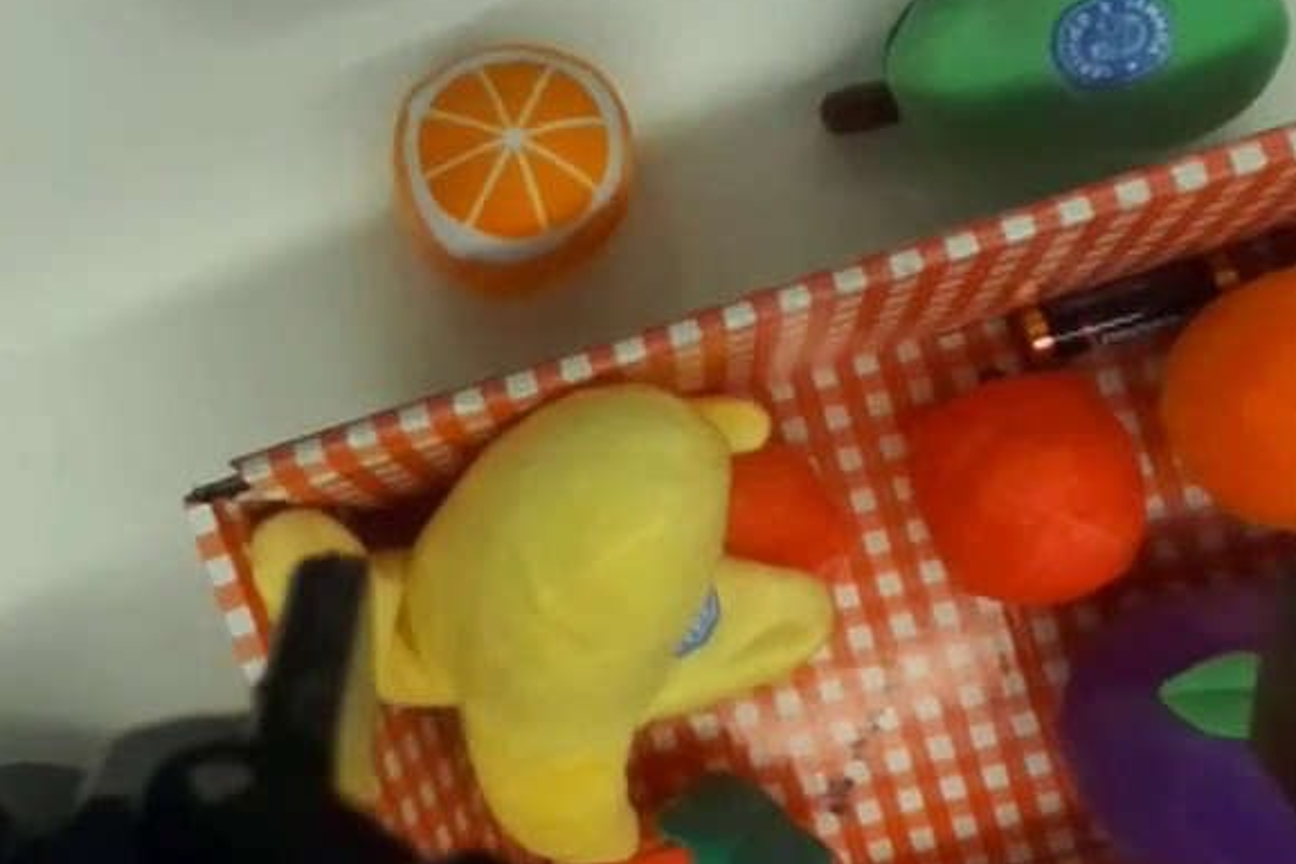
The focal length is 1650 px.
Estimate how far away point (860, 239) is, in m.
0.400
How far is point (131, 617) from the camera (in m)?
0.421
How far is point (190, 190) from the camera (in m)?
0.410
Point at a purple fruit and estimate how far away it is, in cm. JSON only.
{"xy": [1135, 761], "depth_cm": 34.7}
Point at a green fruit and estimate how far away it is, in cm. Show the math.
Location: (1094, 25)
Edge pixels: (916, 1), (1285, 7)
Size in the image = sqrt((1285 - 916)^2 + (7 - 1)^2) = 369 px
True size ≈ 7.4 cm
Distance = focal length * true size / size in the image = 1650 * 7.4 / 369 = 33.1 cm
